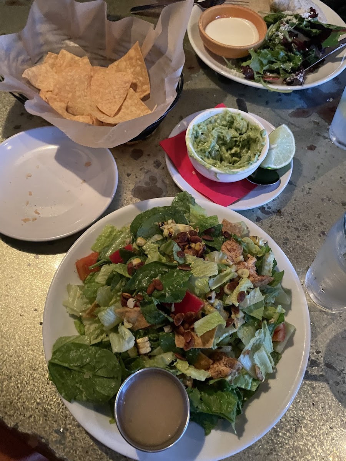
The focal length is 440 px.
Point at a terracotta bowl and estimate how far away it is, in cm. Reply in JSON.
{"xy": [230, 14], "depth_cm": 67.7}
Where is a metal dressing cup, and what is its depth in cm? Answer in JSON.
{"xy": [154, 410], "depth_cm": 38.4}
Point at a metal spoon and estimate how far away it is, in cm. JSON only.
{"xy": [260, 172], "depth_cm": 54.2}
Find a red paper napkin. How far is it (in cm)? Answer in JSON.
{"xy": [200, 180], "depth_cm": 54.3}
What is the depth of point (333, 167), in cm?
59.7
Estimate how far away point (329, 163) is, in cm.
59.9
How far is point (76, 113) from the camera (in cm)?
55.8
